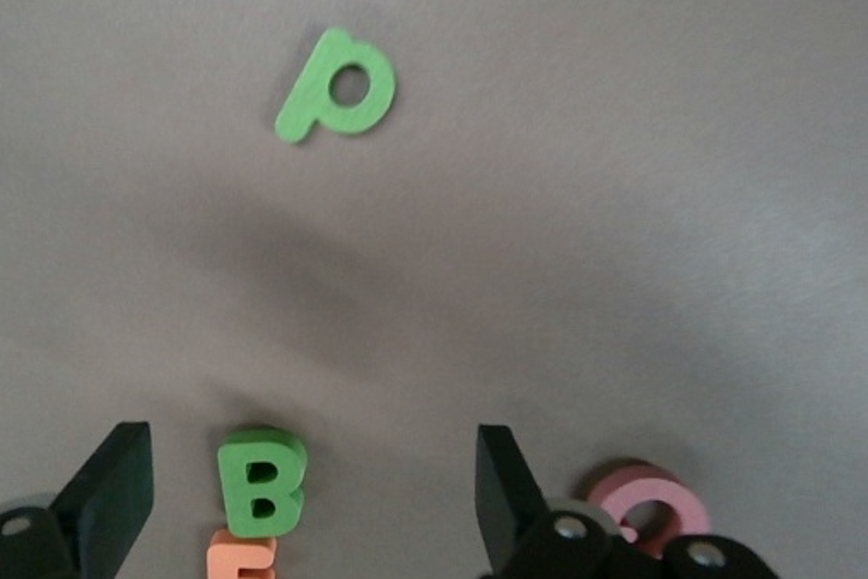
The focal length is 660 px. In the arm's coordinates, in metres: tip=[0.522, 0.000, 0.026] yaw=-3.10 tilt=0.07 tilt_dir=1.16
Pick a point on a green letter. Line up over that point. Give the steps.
Green letter: pixel (311, 103)
Spot straight below the gripper: (323, 409)
Gap right in the picture ≈ 0.000 m
Gap up in the picture ≈ 0.090 m
Picture right, in the arm's axes = (cos(yaw), sin(yaw)) = (cos(-3.10), sin(-3.10)) = (-0.999, -0.042)
Picture up, in the arm's axes = (-sin(yaw), cos(yaw)) = (0.042, -0.999)
Move = gap right × picture right + gap up × picture up = 0.000 × (-0.999, -0.042) + 0.090 × (0.042, -0.999) = (0.004, -0.090) m
Goal = tip + move = (0.522, 0.000) + (0.004, -0.090) = (0.526, -0.090) m
Distance to move = √(0.004² + (-0.090)²) = 0.090 m
Lined up to begin with (within 0.02 m)? 0.090 ≥ 0.02, so no
